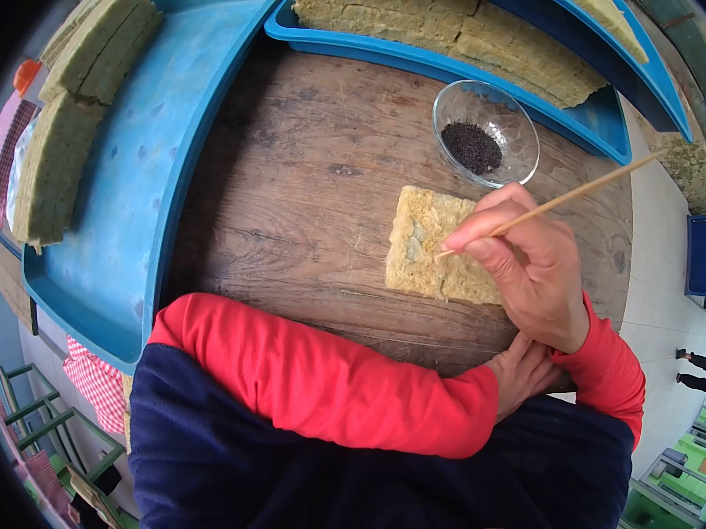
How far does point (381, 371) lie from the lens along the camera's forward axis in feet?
0.520

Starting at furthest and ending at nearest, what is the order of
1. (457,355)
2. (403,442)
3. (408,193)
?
(457,355) > (408,193) > (403,442)

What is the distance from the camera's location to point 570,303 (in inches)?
4.59

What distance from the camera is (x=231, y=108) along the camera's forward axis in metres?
0.194

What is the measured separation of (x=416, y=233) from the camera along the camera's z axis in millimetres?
182

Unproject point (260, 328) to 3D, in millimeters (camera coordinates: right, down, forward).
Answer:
(-54, 36, 147)

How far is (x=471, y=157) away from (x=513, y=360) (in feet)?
0.552

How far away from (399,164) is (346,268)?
3.66 inches

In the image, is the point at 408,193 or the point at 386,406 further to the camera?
the point at 408,193

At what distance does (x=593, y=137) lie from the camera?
163mm

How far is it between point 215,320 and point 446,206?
171 mm

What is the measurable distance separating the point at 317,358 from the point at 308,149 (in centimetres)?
15.5

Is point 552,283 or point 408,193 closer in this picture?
point 552,283

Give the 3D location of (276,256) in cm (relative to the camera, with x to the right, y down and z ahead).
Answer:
(-5.7, -0.6, 19.8)

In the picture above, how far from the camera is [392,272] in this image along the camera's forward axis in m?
0.183

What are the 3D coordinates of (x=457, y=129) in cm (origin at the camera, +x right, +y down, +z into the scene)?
(8.6, -11.5, 19.6)

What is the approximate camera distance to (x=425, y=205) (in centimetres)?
18.3

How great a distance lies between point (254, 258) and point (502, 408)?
22.2 cm

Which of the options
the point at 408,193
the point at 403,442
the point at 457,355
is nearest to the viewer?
the point at 403,442

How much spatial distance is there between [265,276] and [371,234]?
0.283ft

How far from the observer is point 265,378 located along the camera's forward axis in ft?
0.428

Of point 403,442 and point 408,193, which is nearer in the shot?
point 403,442

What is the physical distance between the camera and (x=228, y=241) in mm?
195
